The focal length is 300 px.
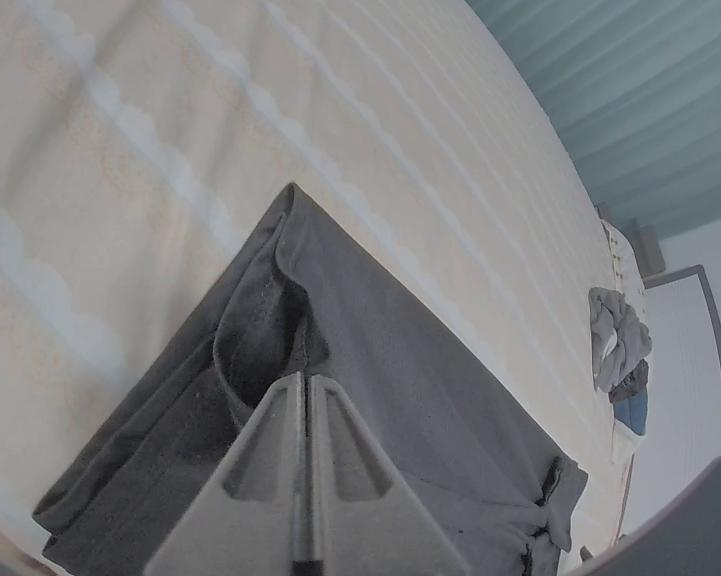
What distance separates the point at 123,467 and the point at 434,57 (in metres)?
0.51

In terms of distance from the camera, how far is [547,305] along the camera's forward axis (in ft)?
1.31

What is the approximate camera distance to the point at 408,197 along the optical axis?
0.23 m

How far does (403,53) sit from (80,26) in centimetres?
31.9

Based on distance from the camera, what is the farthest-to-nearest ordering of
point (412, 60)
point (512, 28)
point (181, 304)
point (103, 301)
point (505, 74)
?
point (512, 28), point (505, 74), point (412, 60), point (181, 304), point (103, 301)

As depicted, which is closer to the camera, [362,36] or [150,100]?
[150,100]

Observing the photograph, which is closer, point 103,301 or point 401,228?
point 103,301

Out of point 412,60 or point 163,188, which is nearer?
point 163,188

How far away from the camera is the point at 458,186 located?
0.29 meters

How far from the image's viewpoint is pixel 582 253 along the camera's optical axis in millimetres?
673

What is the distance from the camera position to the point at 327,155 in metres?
0.18

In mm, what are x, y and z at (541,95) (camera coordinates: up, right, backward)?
(839, 893, -1153)

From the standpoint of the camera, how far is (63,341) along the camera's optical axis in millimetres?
79

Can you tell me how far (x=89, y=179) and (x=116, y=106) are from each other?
0.135 feet

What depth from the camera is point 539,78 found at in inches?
43.13

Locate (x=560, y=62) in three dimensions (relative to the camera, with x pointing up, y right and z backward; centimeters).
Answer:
(92.8, 94.5, -100.3)

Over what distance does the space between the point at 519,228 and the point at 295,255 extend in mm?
347

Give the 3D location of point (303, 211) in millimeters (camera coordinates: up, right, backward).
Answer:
(40, -30, -155)

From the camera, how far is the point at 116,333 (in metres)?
0.09

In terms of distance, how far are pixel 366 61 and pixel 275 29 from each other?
0.10 metres

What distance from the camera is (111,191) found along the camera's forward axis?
0.09 metres

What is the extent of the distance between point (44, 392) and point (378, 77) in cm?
31.7

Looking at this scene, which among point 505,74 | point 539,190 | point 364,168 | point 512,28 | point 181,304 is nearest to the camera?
point 181,304
